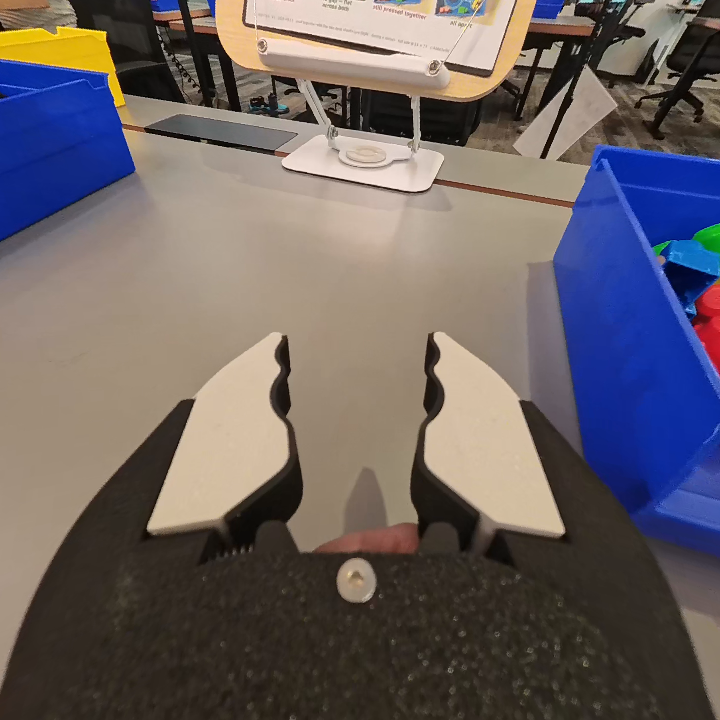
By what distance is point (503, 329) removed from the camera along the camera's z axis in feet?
0.895

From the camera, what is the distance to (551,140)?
1566mm

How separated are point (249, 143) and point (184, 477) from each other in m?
0.622

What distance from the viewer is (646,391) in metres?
0.149

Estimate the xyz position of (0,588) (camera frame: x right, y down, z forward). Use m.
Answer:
(-0.167, 0.106, 0.149)

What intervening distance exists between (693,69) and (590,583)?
15.853ft

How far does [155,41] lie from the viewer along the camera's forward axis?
1135 millimetres

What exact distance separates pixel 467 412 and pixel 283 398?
55 millimetres

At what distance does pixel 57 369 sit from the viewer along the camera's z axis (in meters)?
0.229

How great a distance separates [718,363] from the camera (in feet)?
0.698

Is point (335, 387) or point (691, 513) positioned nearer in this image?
point (691, 513)

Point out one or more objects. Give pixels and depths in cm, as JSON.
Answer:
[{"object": "blue bin", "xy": [40, 149], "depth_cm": 33.1}, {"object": "stand", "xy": [362, 166], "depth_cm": 47.2}, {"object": "dark flat panel", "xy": [222, 131], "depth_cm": 56.7}, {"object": "grey bench", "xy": [267, 265], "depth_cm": 31.8}]

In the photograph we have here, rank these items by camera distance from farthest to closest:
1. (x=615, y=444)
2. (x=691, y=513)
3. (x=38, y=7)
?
(x=38, y=7) > (x=615, y=444) > (x=691, y=513)

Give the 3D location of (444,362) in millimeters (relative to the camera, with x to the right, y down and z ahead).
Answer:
(28, 1, 105)

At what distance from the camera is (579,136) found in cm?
184.7

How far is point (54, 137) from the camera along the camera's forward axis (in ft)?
1.115

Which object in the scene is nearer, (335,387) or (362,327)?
(335,387)

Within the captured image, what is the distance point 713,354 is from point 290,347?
0.295 m
